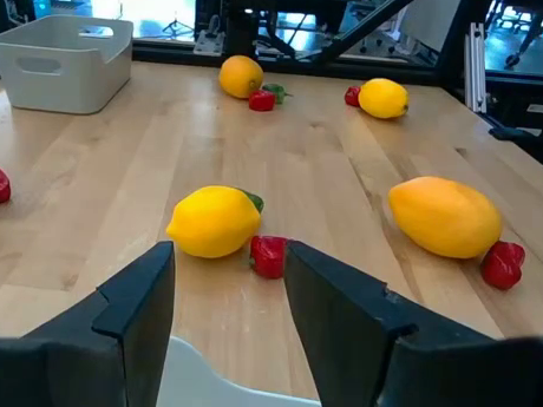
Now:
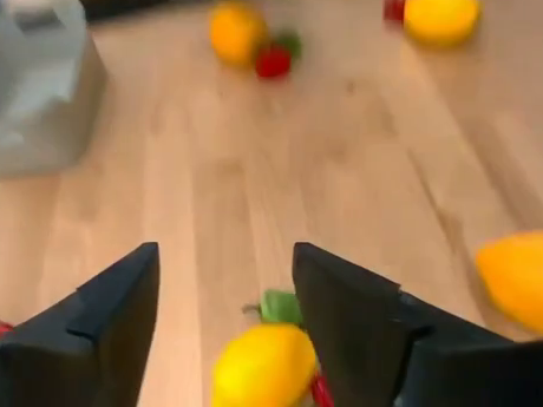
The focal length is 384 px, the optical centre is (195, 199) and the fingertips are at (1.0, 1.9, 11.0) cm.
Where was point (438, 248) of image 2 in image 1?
[364, 205]
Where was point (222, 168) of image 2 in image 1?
[208, 140]
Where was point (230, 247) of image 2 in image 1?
[203, 177]
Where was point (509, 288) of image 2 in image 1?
[411, 207]
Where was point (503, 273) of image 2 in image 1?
[408, 198]
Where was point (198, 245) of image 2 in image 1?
[177, 171]
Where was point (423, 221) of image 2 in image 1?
[354, 193]
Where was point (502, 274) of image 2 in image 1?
[407, 199]
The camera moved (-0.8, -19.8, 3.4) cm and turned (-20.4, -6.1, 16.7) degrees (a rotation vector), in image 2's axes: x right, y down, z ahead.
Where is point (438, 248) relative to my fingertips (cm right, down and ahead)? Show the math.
Match in image 1: (364, 205)
Lens distortion: small
With the camera's turn undone = (364, 205) rotated by (20.4, 6.1, -16.7) degrees = (405, -4)
Shift in y = -4 − 248 = -252 px
Pixels from centre = -4 − 199 = -203 px
Depth = (focal length × move down − pixels from centre × move ahead) / shift = (384 × (-19.8) − (-203) × 3.4) / (-252) = (-7603.2 − (-690.2)) / (-252) = -6913 / (-252) = 27.4 cm
Right of the camera ≈ 17.5 cm
Down from the camera ≈ 3.6 cm
Offset = (right, down, depth) − fingertips = (17.5, 3.6, 27.4) − (1.0, 1.9, 11.0) = (16.5, 1.7, 16.4) cm
Is that point where the fingertips would close? no
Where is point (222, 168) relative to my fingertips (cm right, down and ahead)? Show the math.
Match in image 1: (208, 140)
Lens distortion: small
With the camera's turn undone = (208, 140) rotated by (20.4, 6.1, -16.7) degrees = (212, -22)
Shift in y = -22 − 168 = -190 px
Pixels from centre = -22 − 199 = -221 px
Depth = (focal length × move down − pixels from centre × move ahead) / shift = (384 × (-19.8) − (-221) × 3.4) / (-190) = (-7603.2 − (-751.4)) / (-190) = -6851.8 / (-190) = 36.1 cm
Right of the camera = (x − centre x) × depth / focal length = (222 − 195) × 36.1 / 384 = 2.5 cm
Down from the camera = (y − centre y) × depth / focal length = (168 − 199) × 36.1 / 384 = -2.9 cm
Offset = (right, down, depth) − fingertips = (2.5, -2.9, 36.1) − (1.0, 1.9, 11.0) = (1.5, -4.8, 25.1) cm
Is that point where the fingertips would close? no
